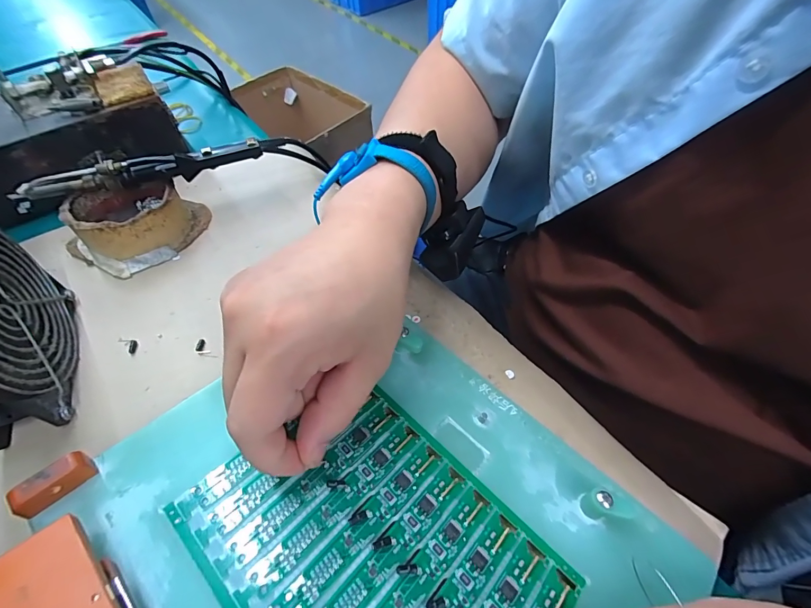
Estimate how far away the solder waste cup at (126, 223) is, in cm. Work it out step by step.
Opposite edges: (65, 246), (210, 222)
True size ≈ 12.5 cm
Size in the image = sqrt((210 - 65)^2 + (246 - 222)^2) = 147 px
Focal length ≈ 390 px
Distance from the camera = focal length * true size / size in the image = 390 * 12.5 / 147 = 33.2 cm
